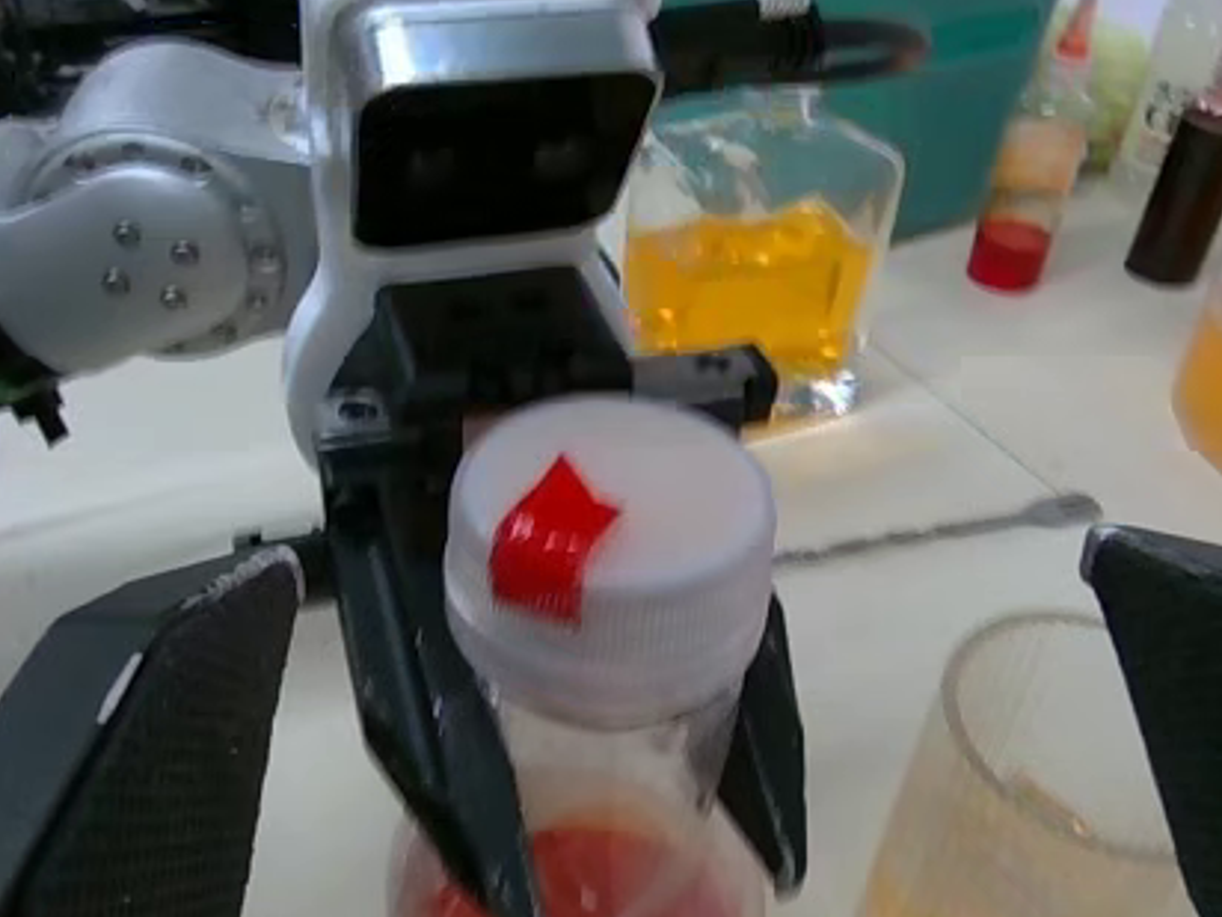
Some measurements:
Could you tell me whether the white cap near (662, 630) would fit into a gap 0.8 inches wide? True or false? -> False
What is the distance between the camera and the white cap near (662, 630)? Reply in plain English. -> The camera is 5 inches from the white cap near (662, 630).
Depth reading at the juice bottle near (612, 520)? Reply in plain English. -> It's about 5 inches away.
